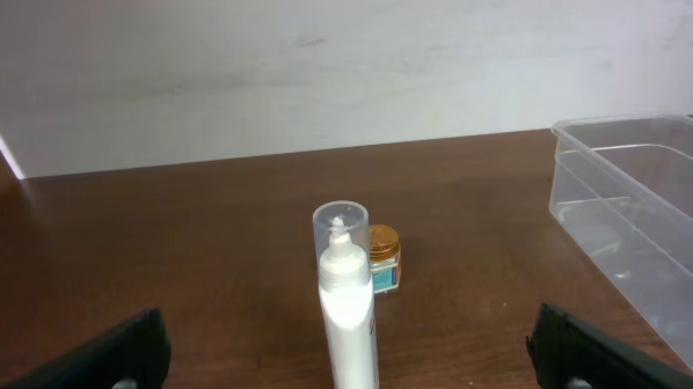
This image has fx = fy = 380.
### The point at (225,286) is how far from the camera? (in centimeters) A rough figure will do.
37 cm

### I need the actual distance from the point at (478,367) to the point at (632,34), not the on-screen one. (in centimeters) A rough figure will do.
58 cm

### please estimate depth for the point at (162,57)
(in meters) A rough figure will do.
0.56 m

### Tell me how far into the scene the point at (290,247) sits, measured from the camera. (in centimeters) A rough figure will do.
41 cm

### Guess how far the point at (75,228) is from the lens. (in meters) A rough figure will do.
0.49 m

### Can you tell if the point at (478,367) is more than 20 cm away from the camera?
Yes

